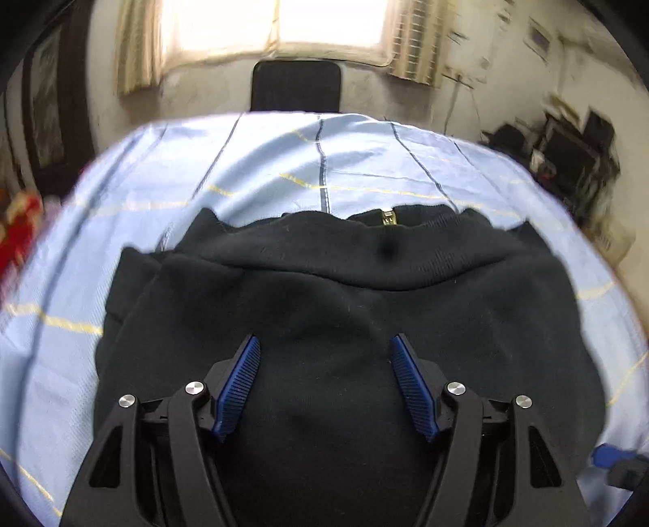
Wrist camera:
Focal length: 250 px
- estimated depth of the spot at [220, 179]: 24.9 cm
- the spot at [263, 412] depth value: 8.5 cm
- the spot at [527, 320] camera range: 10.5 cm
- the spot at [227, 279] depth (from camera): 11.7 cm
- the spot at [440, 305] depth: 11.9 cm
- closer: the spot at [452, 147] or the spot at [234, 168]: The spot at [234, 168]
